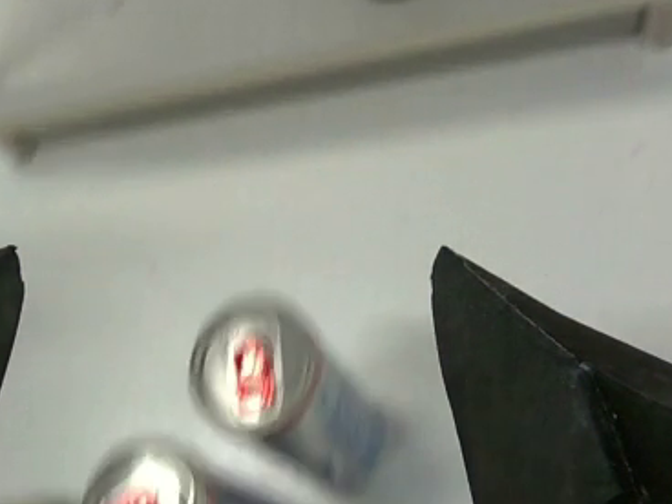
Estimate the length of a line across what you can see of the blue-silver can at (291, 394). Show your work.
Actual size ~ 4.2 cm
Endpoints: (265, 444), (318, 344)
Apparent size = sqrt((318 - 265)**2 + (444 - 344)**2) = 113 px
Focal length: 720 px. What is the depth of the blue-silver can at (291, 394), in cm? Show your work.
Distance from the camera = focal length * actual size / apparent size = 720 * 4.2 / 113 = 26.8 cm
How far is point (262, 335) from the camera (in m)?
0.275
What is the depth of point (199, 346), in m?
0.284
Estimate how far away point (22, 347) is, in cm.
48.0
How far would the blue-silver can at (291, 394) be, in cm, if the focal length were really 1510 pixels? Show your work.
Distance from the camera = focal length * actual size / apparent size = 1510 * 4.2 / 113 = 56.1 cm
